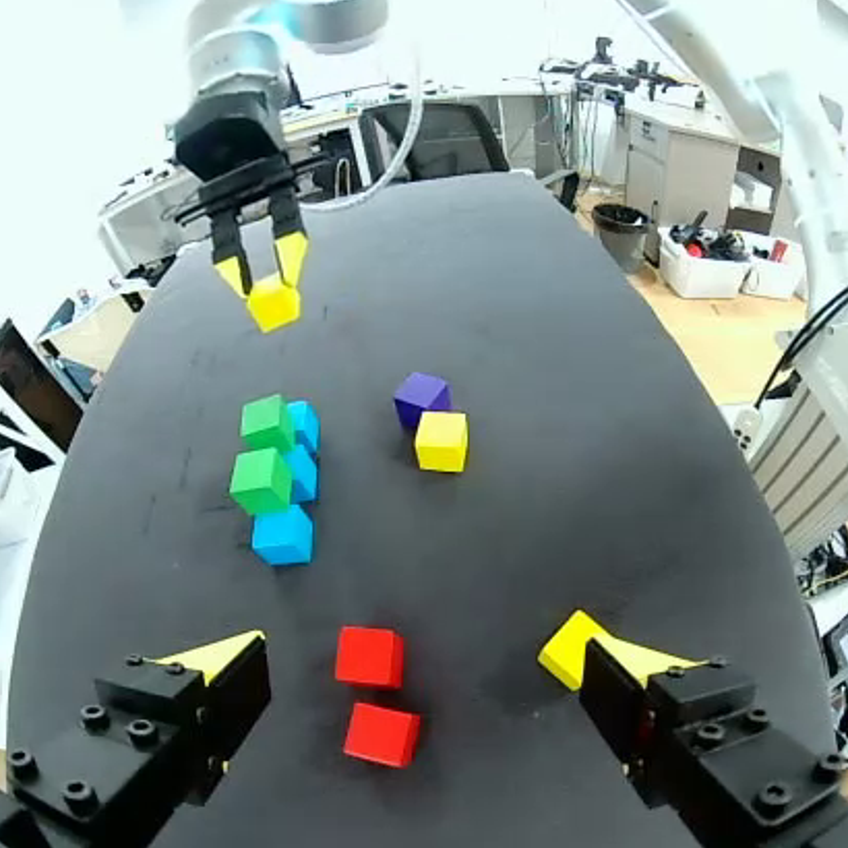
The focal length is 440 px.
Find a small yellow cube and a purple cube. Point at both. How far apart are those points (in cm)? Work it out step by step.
Small yellow cube: pixel (441, 431), depth ≈ 29.2 cm
Purple cube: pixel (425, 389), depth ≈ 31.4 cm
Offset across the image ≈ 3.5 cm
Depth offset = 31.4 − 29.2 = 2.2 cm
Straight-line distance = √(offset across the image² + depth offset²) = √(3.5² + 2.2²) = 4.1 cm
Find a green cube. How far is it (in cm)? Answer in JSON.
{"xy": [263, 476], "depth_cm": 25.5}
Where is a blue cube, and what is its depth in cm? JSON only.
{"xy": [282, 534], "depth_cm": 26.5}
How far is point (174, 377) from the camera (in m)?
0.434
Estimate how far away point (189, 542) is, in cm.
30.8
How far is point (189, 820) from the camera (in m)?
0.188
